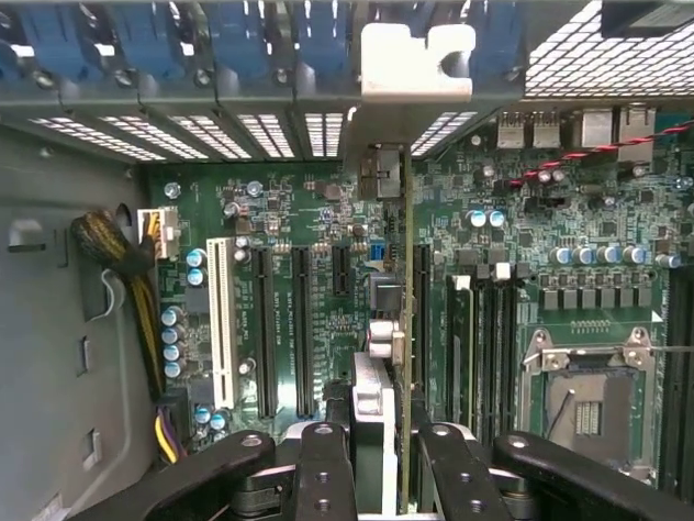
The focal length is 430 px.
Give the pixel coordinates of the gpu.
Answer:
(403,273)

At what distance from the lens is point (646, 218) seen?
0.763ft

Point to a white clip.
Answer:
(420, 58)

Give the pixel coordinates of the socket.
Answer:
[591, 398]

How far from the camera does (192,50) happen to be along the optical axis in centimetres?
11.0

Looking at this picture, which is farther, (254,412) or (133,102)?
(254,412)

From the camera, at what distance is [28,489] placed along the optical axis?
0.443 ft

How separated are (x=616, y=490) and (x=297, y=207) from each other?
0.178m

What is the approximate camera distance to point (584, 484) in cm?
8.4

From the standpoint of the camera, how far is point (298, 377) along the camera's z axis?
226mm

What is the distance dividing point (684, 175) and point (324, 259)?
7.85 inches

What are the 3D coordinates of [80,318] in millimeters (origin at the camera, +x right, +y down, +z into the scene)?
(-104, 23, 167)

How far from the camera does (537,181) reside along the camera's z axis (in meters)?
0.221

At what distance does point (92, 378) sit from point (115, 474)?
1.91 inches

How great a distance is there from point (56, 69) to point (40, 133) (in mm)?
41

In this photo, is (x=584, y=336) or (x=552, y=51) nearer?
(x=552, y=51)

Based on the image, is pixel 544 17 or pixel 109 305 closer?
pixel 544 17

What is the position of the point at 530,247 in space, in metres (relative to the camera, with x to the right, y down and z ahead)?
(0.099, -0.007, 0.231)

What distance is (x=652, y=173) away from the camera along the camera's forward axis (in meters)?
0.231

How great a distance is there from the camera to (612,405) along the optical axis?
0.237 metres
